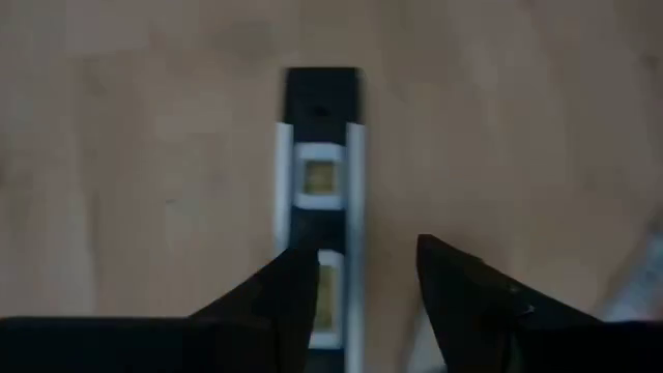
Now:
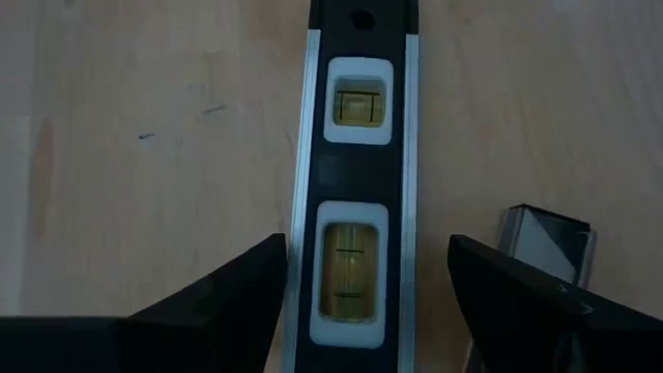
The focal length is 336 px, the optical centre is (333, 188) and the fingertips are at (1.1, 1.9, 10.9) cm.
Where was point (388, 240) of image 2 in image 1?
[343, 277]
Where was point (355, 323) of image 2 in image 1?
[322, 333]
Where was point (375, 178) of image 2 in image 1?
[333, 235]
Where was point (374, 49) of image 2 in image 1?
[330, 136]
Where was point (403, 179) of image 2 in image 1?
[353, 236]
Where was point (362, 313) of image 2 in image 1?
[327, 326]
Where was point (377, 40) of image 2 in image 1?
[332, 129]
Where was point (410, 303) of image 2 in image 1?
[355, 319]
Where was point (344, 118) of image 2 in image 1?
[310, 189]
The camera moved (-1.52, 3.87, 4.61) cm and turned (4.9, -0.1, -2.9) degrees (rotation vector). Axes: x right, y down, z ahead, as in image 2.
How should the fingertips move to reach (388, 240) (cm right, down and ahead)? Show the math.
Match in image 1: (343, 277)
Lens distortion: small
With the camera's turn undone = (343, 277) rotated by (-4.9, 0.1, 2.9) degrees = (338, 309)
Parallax in y = 309 - 240 = 69 px
Pixels from centre = 309 - 188 = 121 px
Depth = (focal length * move down - pixels from centre * move ahead) / parallax = (336 * 3.87 - 121 * 4.61) / 69 = (1300.32 - 557.81) / 69 = 742.51 / 69 = 10.8 cm
Right of the camera = (x - centre x) * depth / focal length = (388 - 333) * 10.8 / 336 = 1.8 cm
Down from the camera = (y - centre y) * depth / focal length = (240 - 188) * 10.8 / 336 = 1.7 cm
From the fingertips = (right, down, depth) - fingertips = (1.8, 1.7, 10.8) - (1.1, 1.9, 10.9) = (0.7, -0.2, -0.1) cm
Between the fingers? yes
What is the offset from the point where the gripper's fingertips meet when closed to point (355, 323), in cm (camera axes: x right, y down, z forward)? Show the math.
Match in image 1: (322, 333)
Lens distortion: small
With the camera's turn undone = (322, 333) rotated by (-4.9, 0.1, 2.9) degrees = (314, 368)
Parallax in y = 368 - 323 = 45 px
Pixels from centre = 368 - 188 = 180 px
Depth = (focal length * move down - pixels from centre * move ahead) / parallax = (336 * 3.87 - 180 * 4.61) / 45 = (1300.32 - 829.8) / 45 = 470.52 / 45 = 10.5 cm
Right of the camera = (x - centre x) * depth / focal length = (355 - 333) * 10.5 / 336 = 0.7 cm
Down from the camera = (y - centre y) * depth / focal length = (323 - 188) * 10.5 / 336 = 4.2 cm
From the fingertips = (right, down, depth) - fingertips = (0.7, 4.2, 10.5) - (1.1, 1.9, 10.9) = (-0.4, 2.3, -0.4) cm
Between the fingers? no
